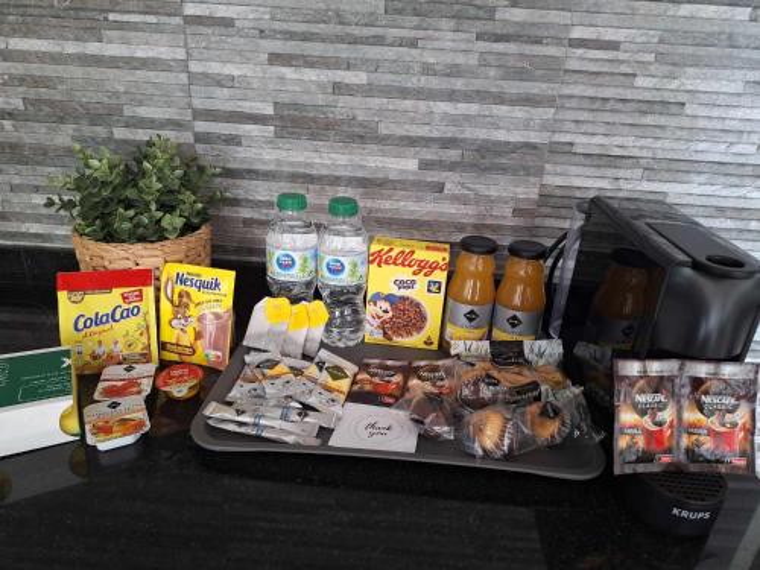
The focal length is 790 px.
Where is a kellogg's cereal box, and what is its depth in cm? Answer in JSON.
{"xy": [406, 292], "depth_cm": 91.5}
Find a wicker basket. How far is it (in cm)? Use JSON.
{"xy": [145, 253], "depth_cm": 88.5}
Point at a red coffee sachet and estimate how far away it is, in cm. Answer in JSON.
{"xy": [645, 415], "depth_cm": 70.9}
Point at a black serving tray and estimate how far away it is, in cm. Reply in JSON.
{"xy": [424, 447], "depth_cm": 76.7}
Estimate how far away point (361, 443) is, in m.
0.76
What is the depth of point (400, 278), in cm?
90.7
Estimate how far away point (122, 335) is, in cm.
86.0
